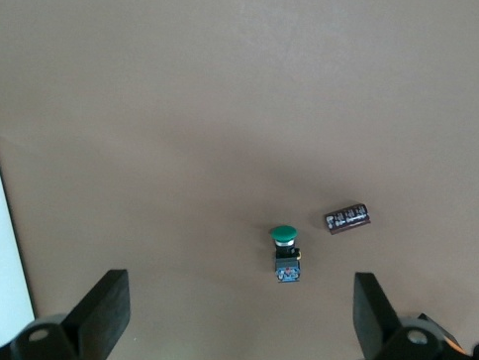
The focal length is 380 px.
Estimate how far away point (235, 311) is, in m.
0.614
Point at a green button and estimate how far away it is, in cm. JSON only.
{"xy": [282, 234], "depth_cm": 56.8}
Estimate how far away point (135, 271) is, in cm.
60.9
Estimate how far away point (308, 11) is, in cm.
54.0
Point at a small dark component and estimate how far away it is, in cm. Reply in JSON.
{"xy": [354, 215], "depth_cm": 56.0}
